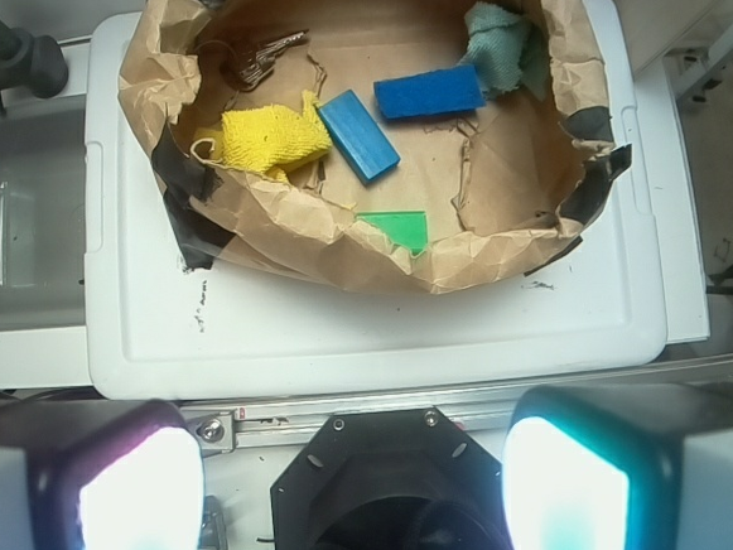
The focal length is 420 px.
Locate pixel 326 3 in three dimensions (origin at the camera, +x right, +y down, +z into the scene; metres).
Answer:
(-0.030, -0.208, 0.310)

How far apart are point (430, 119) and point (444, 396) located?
0.205 m

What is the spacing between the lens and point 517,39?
0.272m

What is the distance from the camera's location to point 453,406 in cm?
30.3

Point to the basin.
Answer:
[19,222]

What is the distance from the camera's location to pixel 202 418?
0.960 feet

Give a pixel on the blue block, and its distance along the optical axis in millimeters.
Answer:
[358, 134], 298 millimeters

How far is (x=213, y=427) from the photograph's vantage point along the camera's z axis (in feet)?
0.957

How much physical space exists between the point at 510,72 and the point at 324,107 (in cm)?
13.1

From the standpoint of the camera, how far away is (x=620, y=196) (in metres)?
0.324

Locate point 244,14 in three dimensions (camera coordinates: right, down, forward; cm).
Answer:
(-9.2, -19.9, 30.3)

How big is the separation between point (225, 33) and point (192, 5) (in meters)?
0.109

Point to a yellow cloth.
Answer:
(271, 136)

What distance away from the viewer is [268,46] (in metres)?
0.317

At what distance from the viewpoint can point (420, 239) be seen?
11.55 inches

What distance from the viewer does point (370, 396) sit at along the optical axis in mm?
303
